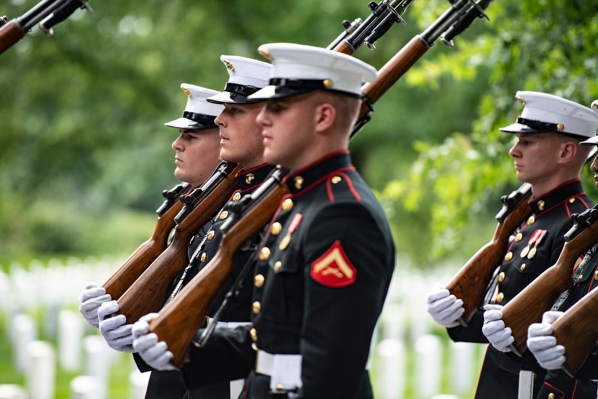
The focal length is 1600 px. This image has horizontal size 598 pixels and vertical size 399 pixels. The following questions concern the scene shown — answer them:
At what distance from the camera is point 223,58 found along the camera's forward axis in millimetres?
8180

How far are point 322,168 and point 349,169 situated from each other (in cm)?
10

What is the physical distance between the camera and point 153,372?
8531mm

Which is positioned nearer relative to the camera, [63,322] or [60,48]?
[63,322]

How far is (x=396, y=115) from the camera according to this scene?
26.5 m

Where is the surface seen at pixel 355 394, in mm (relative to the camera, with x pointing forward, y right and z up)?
(5320, 188, -649)

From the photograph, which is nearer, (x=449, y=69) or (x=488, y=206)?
(x=449, y=69)

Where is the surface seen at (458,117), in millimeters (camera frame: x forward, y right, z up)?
(25859, 2588, 1325)

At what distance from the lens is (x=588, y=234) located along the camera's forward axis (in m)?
7.21

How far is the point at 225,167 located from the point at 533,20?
5346mm

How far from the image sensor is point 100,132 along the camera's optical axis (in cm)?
2712

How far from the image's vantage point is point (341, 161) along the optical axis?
557 cm

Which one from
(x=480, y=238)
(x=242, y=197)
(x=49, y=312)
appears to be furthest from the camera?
(x=480, y=238)

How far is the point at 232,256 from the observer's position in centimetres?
587

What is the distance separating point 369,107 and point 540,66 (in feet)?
22.8

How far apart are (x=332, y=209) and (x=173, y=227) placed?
3.86m

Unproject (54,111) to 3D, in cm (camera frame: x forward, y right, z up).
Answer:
(3284, -502, 181)

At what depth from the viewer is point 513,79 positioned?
1338 cm

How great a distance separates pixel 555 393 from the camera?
750 centimetres

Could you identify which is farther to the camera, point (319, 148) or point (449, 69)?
point (449, 69)

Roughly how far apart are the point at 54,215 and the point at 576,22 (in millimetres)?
43573

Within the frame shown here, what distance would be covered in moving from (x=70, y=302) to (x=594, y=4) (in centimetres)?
1809

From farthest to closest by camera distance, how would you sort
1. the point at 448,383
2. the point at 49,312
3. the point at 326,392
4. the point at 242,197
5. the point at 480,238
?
1. the point at 480,238
2. the point at 49,312
3. the point at 448,383
4. the point at 242,197
5. the point at 326,392
